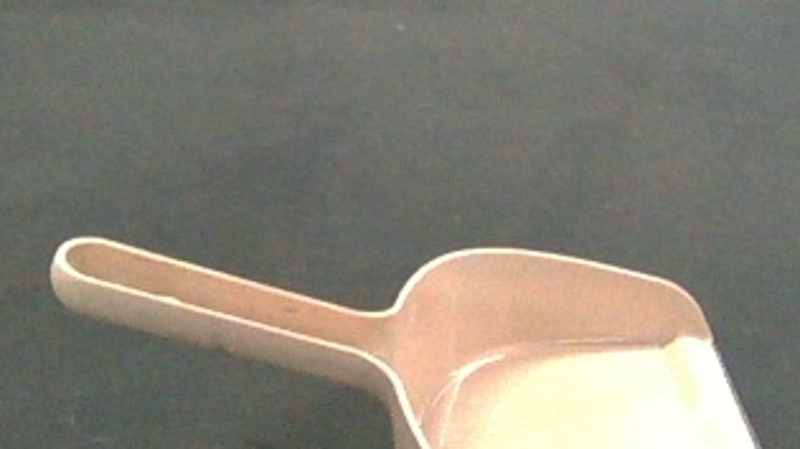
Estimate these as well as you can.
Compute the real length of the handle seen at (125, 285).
0.127 m

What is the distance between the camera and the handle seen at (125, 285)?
0.379 m

